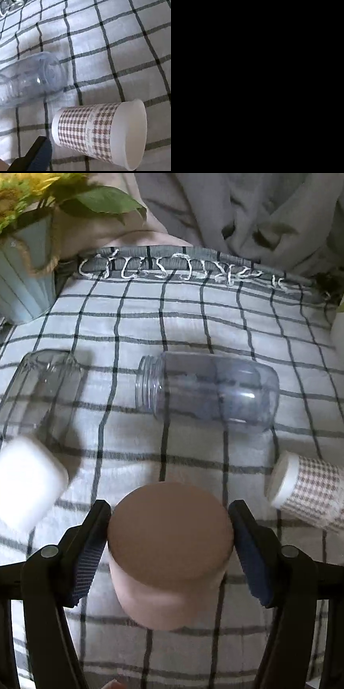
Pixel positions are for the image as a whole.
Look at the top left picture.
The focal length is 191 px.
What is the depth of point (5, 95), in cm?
30.5
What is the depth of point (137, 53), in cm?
26.1
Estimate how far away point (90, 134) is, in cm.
17.4
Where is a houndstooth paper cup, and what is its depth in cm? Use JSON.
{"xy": [100, 129], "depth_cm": 16.9}
